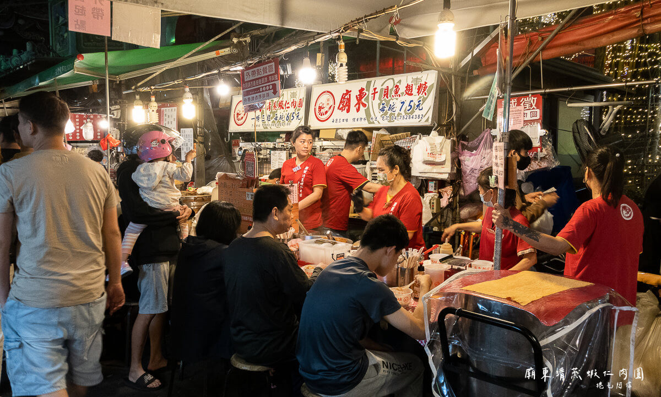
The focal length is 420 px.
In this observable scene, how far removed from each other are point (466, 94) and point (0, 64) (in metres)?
16.8

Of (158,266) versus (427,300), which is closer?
(427,300)

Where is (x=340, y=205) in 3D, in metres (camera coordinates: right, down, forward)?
(0.13, 0.10, 5.49)

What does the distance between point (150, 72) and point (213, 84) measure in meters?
1.92

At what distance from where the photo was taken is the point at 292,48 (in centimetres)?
593

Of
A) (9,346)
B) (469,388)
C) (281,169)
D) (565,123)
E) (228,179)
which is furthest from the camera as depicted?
(565,123)

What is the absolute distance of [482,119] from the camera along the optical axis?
6.61 meters

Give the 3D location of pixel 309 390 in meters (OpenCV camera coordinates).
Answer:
(-0.13, 1.15, 2.54)

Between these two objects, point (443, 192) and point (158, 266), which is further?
point (443, 192)

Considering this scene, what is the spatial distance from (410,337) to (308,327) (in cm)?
89

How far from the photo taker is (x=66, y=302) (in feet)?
8.14

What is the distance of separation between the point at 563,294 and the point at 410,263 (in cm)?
144

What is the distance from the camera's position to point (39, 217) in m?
2.45

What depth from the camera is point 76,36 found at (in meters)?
12.2

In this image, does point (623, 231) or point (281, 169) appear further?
point (281, 169)

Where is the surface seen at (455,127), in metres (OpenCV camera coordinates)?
(1.96, -1.12, 6.61)

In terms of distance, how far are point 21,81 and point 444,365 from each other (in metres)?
15.3

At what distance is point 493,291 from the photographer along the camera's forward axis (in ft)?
6.66

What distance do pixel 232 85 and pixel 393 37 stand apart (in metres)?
6.03

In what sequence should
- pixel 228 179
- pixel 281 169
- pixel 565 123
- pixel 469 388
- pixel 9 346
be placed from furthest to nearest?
pixel 565 123 > pixel 281 169 > pixel 228 179 > pixel 9 346 > pixel 469 388

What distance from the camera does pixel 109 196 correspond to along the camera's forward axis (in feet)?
9.28

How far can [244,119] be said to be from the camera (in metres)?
9.76

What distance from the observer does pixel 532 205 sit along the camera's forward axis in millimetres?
3578
